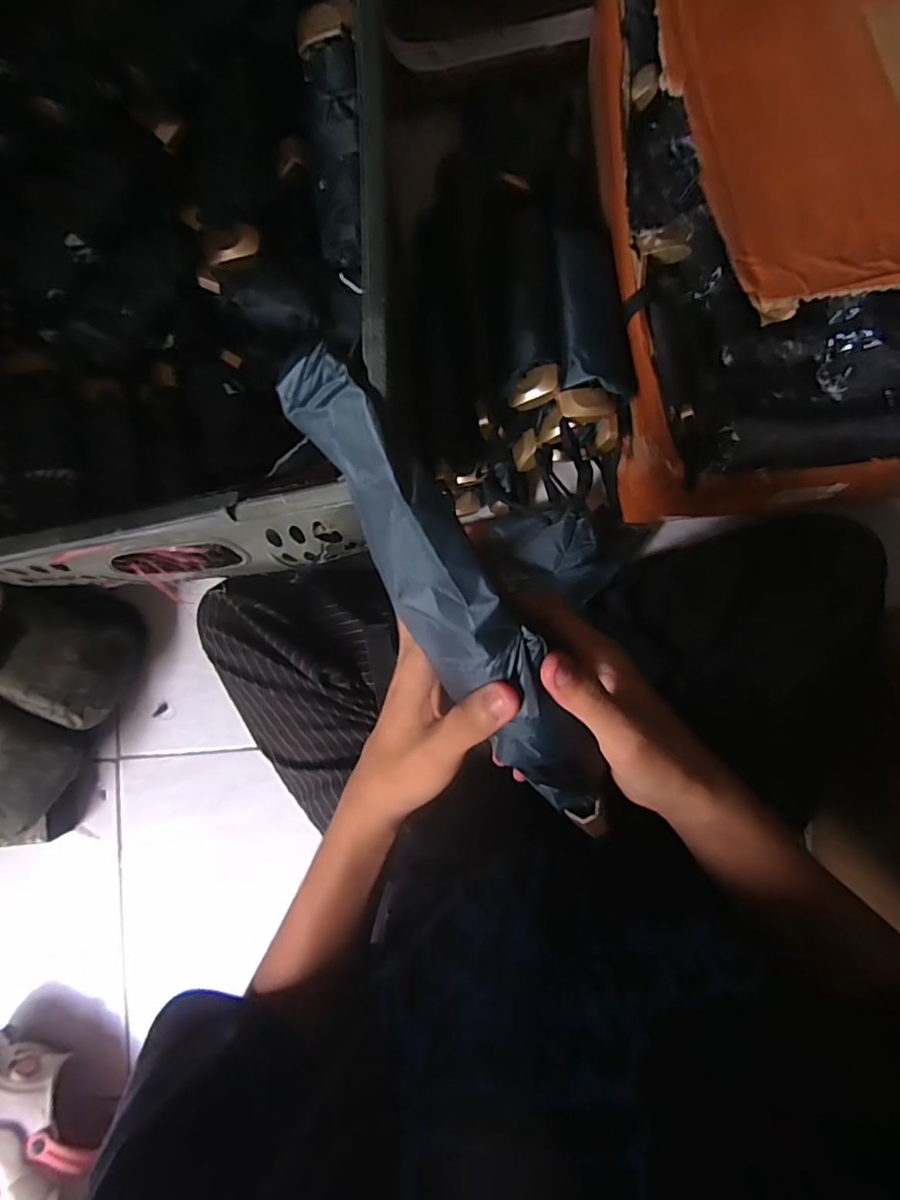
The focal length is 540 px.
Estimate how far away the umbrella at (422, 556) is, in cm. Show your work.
Edge pixels: (291, 363), (599, 823)
Physical size ≈ 23.4 cm
Size in the image = √((599 − 291)² + (823 − 363)²) = 554 px
Depth = focal length × physical size / size in the image = 540 × 23.4 / 554 = 22.8 cm
